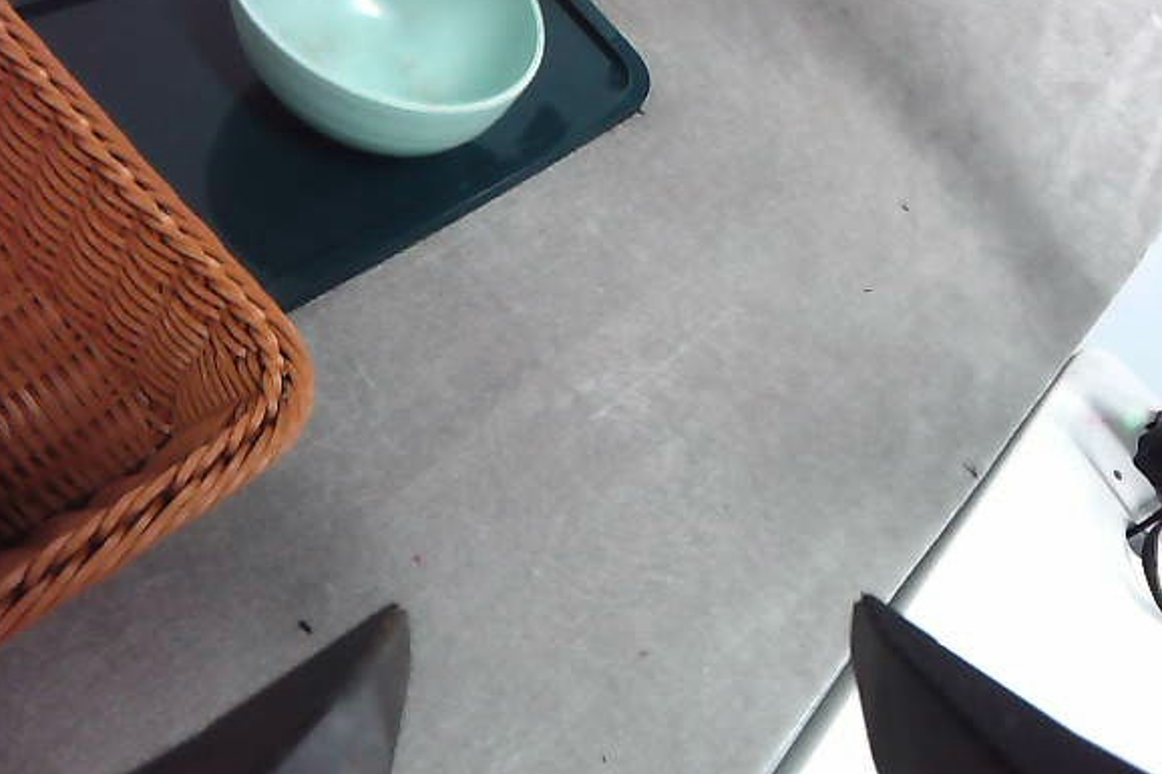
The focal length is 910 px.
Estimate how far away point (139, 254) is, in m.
0.281
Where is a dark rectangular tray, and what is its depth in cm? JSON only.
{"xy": [312, 210], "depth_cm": 36.6}
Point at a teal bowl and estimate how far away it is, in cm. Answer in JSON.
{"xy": [399, 49], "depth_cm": 41.1}
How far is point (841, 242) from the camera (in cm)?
49.1
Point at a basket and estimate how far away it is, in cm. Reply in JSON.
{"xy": [143, 376], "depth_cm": 30.0}
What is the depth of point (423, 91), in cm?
40.7
